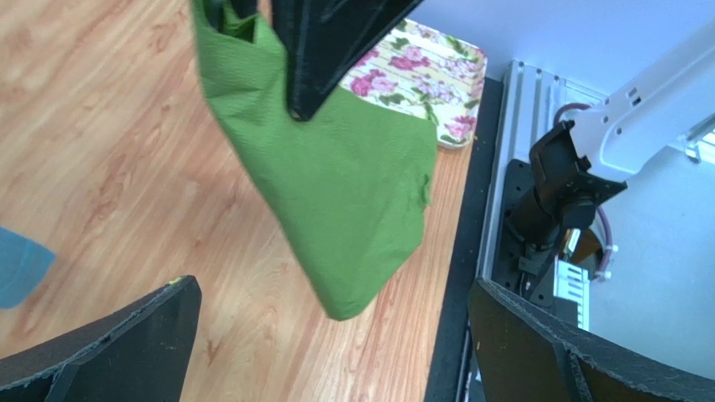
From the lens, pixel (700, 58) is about 14.7 in away.
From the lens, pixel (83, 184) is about 19.0 in away.
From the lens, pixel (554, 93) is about 29.6 in away.
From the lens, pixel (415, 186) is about 10.2 in away.
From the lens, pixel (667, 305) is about 22.9 in away.
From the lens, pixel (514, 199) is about 23.6 in away.
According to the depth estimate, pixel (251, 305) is 18.0 in from the camera.
